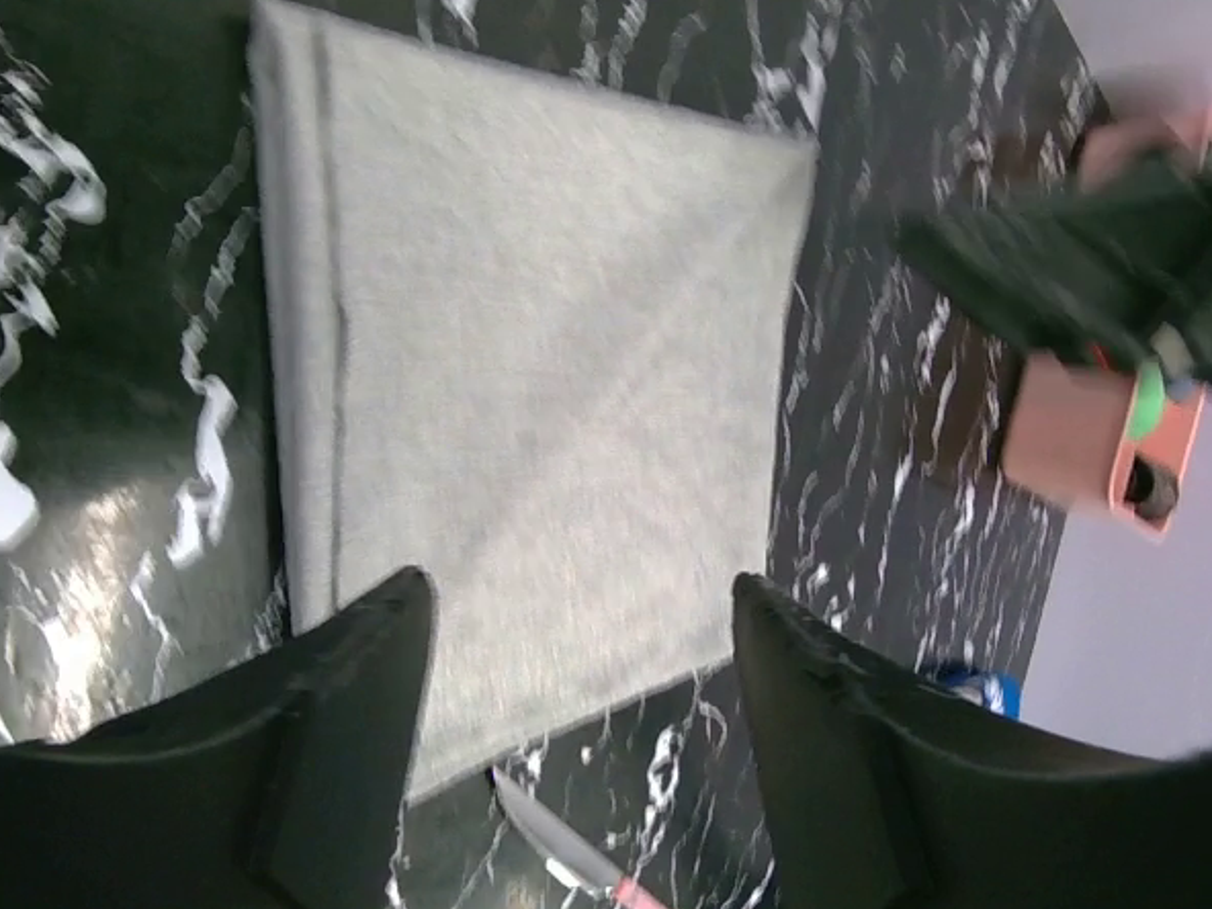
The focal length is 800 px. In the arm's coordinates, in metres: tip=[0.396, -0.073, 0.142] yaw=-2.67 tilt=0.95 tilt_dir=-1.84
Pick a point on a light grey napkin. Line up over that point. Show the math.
Light grey napkin: at (527, 267)
Going straight down, the gripper lands at: (311, 484)
Gap right in the image ~ 0.085 m
Gap up in the image ~ 0.065 m
Image right, in the arm's axes = (cos(yaw), sin(yaw)) = (cos(-2.67), sin(-2.67)) = (-0.891, -0.454)
Image up, in the arm's axes = (-sin(yaw), cos(yaw)) = (0.454, -0.891)
Move = gap right * image right + gap up * image up = 0.085 * (-0.891, -0.454) + 0.065 * (0.454, -0.891) = (-0.046, -0.097) m
New position = tip + move = (0.396, -0.073) + (-0.046, -0.097) = (0.350, -0.170) m
Distance to move = sqrt((-0.046)**2 + (-0.097)**2) = 0.107 m
Lined up before moving (within 0.02 m)? 0.107 >= 0.02, so no
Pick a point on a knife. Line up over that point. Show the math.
Knife: at (549, 836)
Going straight down, the gripper lands at: (311, 484)
Gap right in the image ~ 0.105 m
Gap up in the image ~ -0.178 m
Image right, in the arm's axes = (cos(yaw), sin(yaw)) = (cos(-2.67), sin(-2.67)) = (-0.891, -0.454)
Image up, in the arm's axes = (-sin(yaw), cos(yaw)) = (0.454, -0.891)
Move = gap right * image right + gap up * image up = 0.105 * (-0.891, -0.454) + (-0.178) * (0.454, -0.891) = (-0.174, 0.111) m
New position = tip + move = (0.396, -0.073) + (-0.174, 0.111) = (0.222, 0.038) m
Distance to move = sqrt((-0.174)**2 + 0.111**2) = 0.206 m
Lined up before moving (within 0.02 m)? 0.206 >= 0.02, so no
